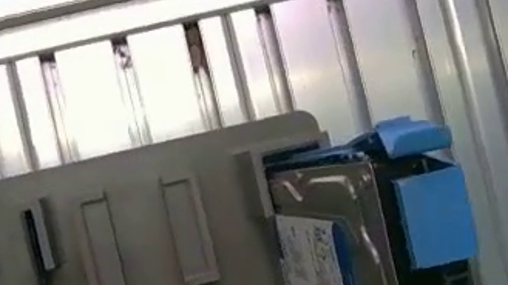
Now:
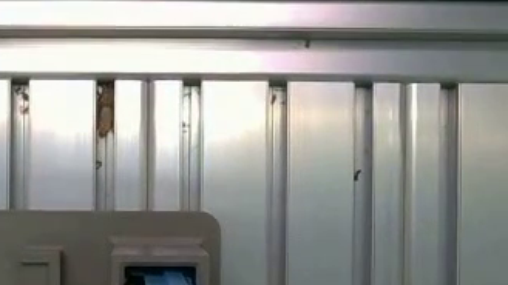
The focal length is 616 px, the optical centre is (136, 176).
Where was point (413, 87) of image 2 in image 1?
out of view
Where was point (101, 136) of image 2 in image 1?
[195, 71]
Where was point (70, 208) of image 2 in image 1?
[190, 133]
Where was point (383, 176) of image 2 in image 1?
[436, 48]
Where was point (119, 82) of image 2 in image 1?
[202, 21]
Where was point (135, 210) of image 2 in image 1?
[242, 122]
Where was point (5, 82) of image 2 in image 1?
[107, 43]
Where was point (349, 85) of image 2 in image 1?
out of view
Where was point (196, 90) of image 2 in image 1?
[265, 15]
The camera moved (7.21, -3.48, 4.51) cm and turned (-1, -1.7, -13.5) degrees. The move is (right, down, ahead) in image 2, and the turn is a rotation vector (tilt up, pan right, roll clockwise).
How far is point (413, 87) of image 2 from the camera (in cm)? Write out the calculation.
Match in image 1: out of view, so can't triangulate
Depth ≈ 28.3 cm
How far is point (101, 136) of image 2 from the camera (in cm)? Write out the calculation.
Match in image 1: (195, 71)
Lens distortion: small
Without the rotation = (195, 71) rotated by (1, 1.7, 13.5) degrees = (238, 79)
Disparity in x = 238 - 101 = 137 px
Pixels from centre = 238 - 136 = 102 px
Depth = (focal length * move right - pixels from centre * move ahead) / disparity = (616 * 7.21 - 102 * 4.51) / 137 = (4441.36 - 460.02) / 137 = 3981.34 / 137 = 29.1 cm
